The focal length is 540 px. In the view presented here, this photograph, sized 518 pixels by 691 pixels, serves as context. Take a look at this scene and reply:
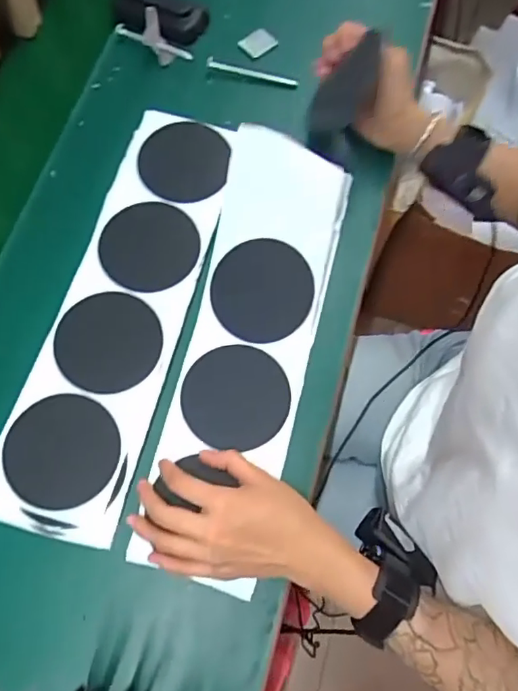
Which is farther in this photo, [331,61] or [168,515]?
[331,61]

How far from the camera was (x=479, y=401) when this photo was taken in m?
0.352

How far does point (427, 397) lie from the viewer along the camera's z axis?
528mm

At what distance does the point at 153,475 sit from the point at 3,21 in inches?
20.73

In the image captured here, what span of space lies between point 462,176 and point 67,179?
398mm

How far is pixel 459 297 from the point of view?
1094mm

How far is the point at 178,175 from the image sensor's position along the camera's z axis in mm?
522

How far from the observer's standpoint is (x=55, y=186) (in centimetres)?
56.0

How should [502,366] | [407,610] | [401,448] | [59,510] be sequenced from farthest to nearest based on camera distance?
[401,448] > [59,510] > [407,610] > [502,366]

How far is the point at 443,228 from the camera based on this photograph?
3.204 ft

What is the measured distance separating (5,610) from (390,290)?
0.857m

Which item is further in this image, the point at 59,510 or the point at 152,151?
the point at 152,151

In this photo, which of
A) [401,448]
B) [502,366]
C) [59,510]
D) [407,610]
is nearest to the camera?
[502,366]

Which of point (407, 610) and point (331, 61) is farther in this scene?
point (331, 61)

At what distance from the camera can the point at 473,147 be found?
50.6 cm

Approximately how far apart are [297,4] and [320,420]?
0.706m

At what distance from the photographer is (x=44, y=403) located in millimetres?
454

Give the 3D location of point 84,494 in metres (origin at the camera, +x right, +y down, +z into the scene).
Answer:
(-0.141, 0.121, 0.435)

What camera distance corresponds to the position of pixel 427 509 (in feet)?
1.319

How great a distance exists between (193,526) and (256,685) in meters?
0.129

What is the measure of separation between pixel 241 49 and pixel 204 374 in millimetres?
396

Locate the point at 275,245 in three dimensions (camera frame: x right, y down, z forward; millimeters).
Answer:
(15, -90, 487)

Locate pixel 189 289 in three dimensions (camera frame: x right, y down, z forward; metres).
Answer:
(-0.064, -0.053, 0.501)
